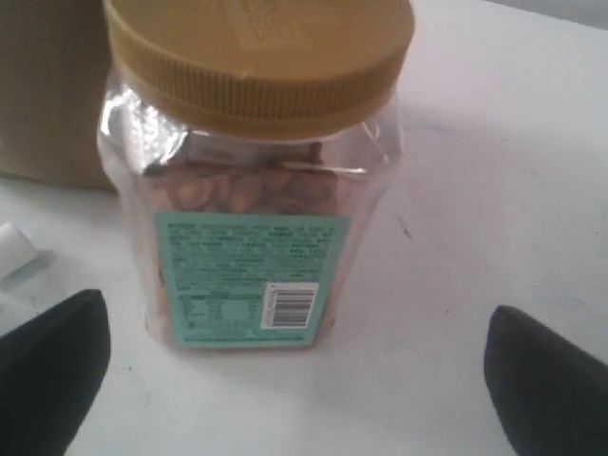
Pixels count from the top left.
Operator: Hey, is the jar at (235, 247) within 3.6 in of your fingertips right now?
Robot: Yes.
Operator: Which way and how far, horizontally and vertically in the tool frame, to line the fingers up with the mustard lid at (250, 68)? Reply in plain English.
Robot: It's 0.5 in left and 2.5 in up in the gripper's frame.
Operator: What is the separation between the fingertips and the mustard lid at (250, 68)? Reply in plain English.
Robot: Estimated at 2.6 in.
